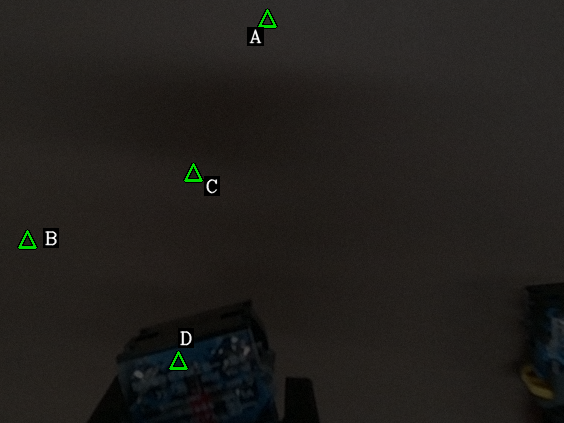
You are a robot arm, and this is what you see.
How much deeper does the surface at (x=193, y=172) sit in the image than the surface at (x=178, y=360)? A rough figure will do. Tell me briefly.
10 centimeters behind.
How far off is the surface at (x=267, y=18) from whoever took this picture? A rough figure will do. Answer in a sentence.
It's roughly 21 centimeters from the lens.
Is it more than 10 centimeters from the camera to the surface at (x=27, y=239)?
yes
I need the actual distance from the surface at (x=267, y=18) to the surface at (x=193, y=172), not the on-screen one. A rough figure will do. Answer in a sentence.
My estimate is 7 centimeters.
